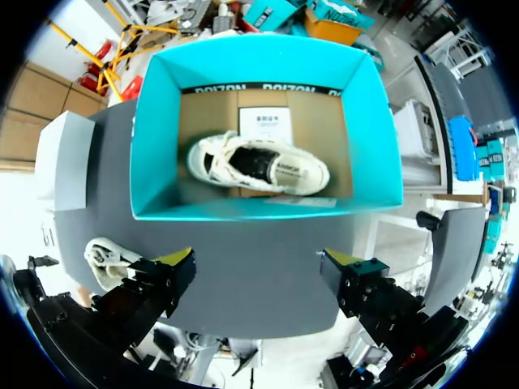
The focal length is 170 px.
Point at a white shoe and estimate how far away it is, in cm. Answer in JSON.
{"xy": [229, 160], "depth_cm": 27.9}
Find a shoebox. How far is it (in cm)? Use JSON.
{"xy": [190, 101], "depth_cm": 33.5}
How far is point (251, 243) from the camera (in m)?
0.348
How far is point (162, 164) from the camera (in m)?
0.280
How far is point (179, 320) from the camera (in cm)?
35.1
